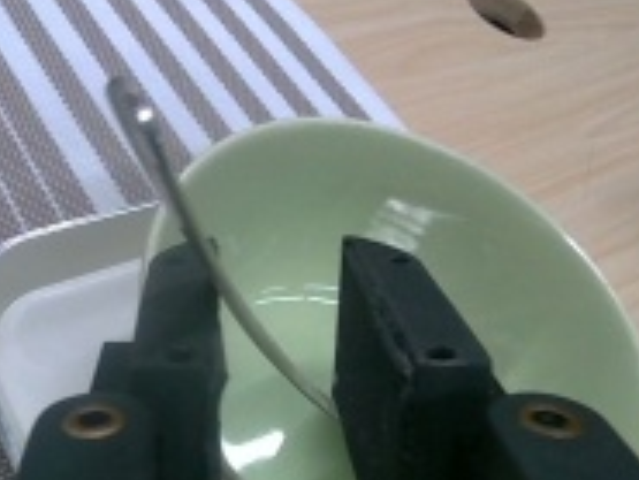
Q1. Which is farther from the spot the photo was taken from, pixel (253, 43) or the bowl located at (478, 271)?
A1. pixel (253, 43)

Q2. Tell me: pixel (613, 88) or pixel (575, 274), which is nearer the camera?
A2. pixel (575, 274)

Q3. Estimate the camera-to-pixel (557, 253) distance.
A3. 20.7 cm

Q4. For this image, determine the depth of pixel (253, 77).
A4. 31.4 cm

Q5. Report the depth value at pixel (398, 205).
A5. 21.7 cm

